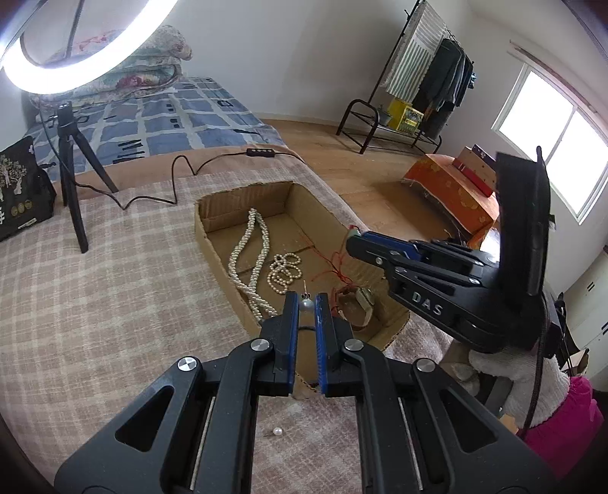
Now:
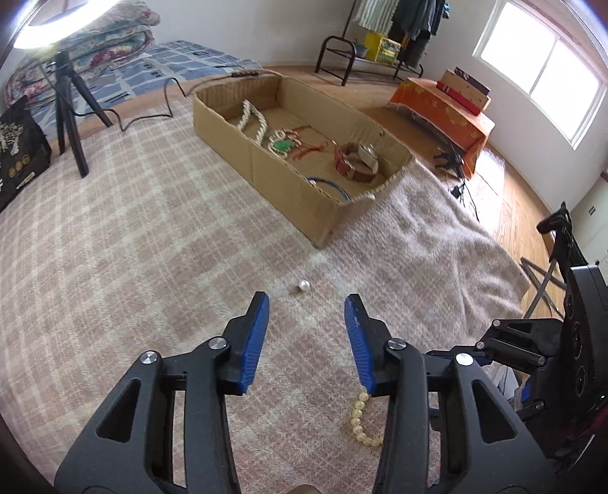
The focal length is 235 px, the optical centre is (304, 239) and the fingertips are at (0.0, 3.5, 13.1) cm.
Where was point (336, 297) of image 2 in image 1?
[304, 441]
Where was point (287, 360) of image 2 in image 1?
[255, 480]
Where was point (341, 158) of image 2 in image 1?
[336, 305]
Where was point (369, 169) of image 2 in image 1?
[362, 316]
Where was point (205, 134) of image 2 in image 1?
[203, 249]
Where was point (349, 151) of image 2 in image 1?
[347, 291]
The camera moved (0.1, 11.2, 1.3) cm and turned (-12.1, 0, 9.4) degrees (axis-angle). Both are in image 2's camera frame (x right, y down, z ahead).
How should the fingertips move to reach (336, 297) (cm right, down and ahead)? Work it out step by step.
In image 1: (304, 441)
Lens distortion: too large to triangulate
Depth ≈ 19.7 cm
Right of the camera ≈ 2.8 cm
Down from the camera ≈ 5.0 cm
Offset = (right, down, depth) − fingertips = (2.8, 5.0, 19.7) − (0.0, 3.5, 13.1) = (2.8, 1.5, 6.6) cm
Would closing now pinch that exact spot? no
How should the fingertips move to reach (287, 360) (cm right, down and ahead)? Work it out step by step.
In image 1: (255, 480)
Lens distortion: too large to triangulate
Depth ≈ 15.9 cm
Right of the camera ≈ -1.3 cm
Down from the camera ≈ 9.1 cm
Offset = (right, down, depth) − fingertips = (-1.3, 9.1, 15.9) − (0.0, 3.5, 13.1) = (-1.3, 5.6, 2.8) cm
Would closing now pinch that exact spot? no
